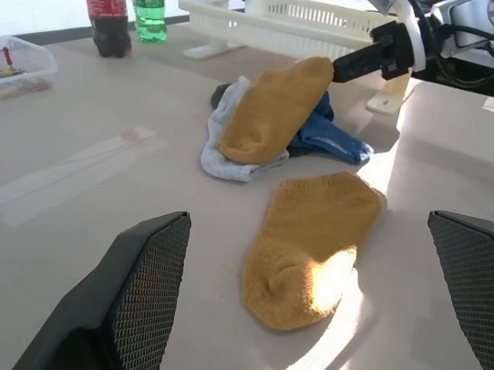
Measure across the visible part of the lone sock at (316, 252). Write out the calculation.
True size ~ 8.0 cm
Edges: (261, 227), (352, 269)
Size in pixels = sqrt((352 - 261)**2 + (269 - 227)**2) = 100 px
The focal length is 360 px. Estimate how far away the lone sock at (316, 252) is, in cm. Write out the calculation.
Distance from the camera = focal length * true size / size in pixels = 360 * 8.0 / 100 = 28.8 cm
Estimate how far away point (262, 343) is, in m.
0.217
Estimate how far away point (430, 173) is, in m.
0.411
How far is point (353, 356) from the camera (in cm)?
21.7
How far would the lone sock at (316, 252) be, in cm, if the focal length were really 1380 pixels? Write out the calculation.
Distance from the camera = focal length * true size / size in pixels = 1380 * 8.0 / 100 = 110.4 cm
